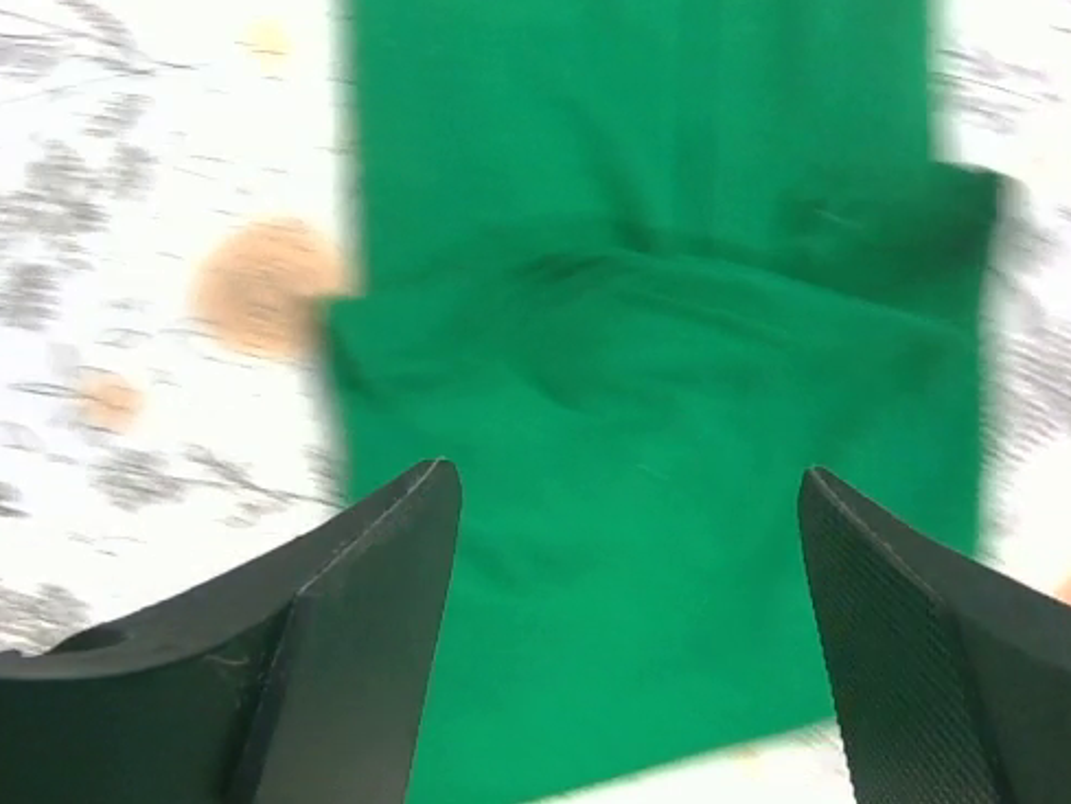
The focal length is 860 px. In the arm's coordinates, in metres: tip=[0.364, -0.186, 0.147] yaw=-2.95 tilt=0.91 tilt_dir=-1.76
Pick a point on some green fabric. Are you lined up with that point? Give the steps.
Green fabric: at (673, 255)
Spot straight below the gripper: (450, 419)
Gap right in the image ≈ 0.072 m
Gap up in the image ≈ 0.052 m
Image right, in the arm's axes = (cos(yaw), sin(yaw)) = (cos(-2.95), sin(-2.95)) = (-0.982, -0.190)
Image up, in the arm's axes = (-sin(yaw), cos(yaw)) = (0.190, -0.982)
Move = gap right * image right + gap up * image up = 0.072 * (-0.982, -0.190) + 0.052 * (0.190, -0.982) = (-0.061, -0.065) m
Goal = tip + move = (0.364, -0.186) + (-0.061, -0.065) = (0.303, -0.251) m
Length of the move = sqrt((-0.061)^2 + (-0.065)^2) = 0.089 m
Lined up (within 0.02 m)? 0.089 >= 0.02, so no
